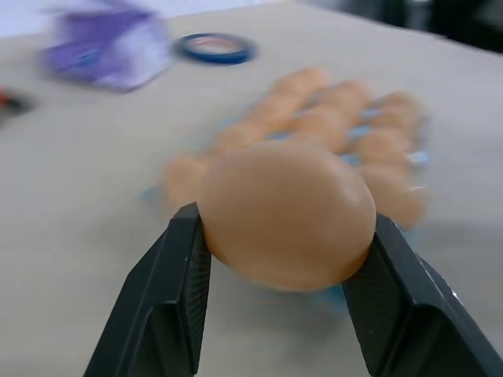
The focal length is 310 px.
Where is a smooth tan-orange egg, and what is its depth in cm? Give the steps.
Position in the image: (287, 211)
Opposite edges: (201, 199), (373, 233)
Span in pixels = √((373 − 201)² + (233 − 199)²) = 175 px
Physical span ≈ 4.3 cm
Depth = focal length × physical span ÷ span in pixels = 310 × 4.3 ÷ 175 = 7.6 cm
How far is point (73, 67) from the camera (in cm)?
34.2
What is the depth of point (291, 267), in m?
0.073
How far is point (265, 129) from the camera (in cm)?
22.2
